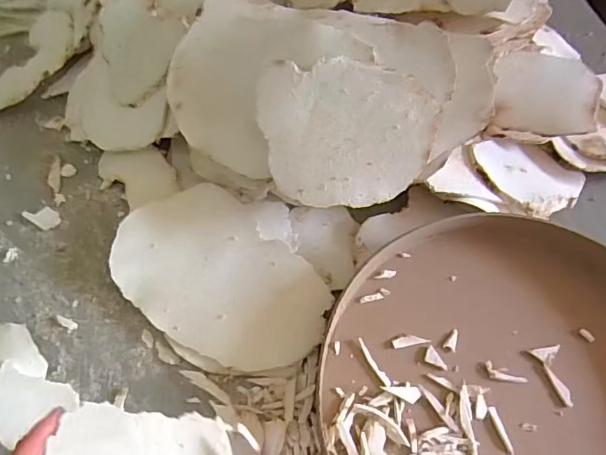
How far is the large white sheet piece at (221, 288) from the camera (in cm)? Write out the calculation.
Edge pixels: (111, 277), (321, 277)
Actual span: about 18.5 cm
Apparent span = 321 - 111 = 210 px
Focal length: about 500 px
Depth = focal length * actual span / apparent span = 500 * 18.5 / 210 = 44.0 cm
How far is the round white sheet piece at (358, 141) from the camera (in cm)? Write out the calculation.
Edge pixels: (256, 110), (439, 110)
Actual span: about 15.2 cm
Apparent span = 439 - 256 = 183 px
Depth = focal length * actual span / apparent span = 500 * 15.2 / 183 = 41.5 cm
